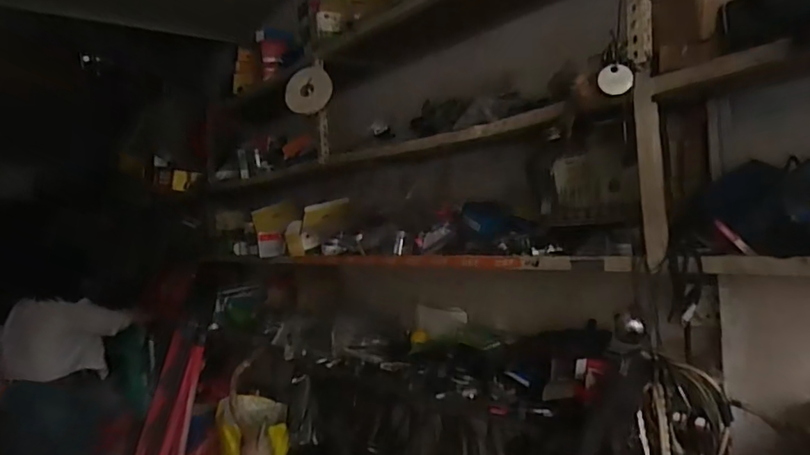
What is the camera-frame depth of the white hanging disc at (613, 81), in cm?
83.2
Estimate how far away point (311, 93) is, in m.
1.652
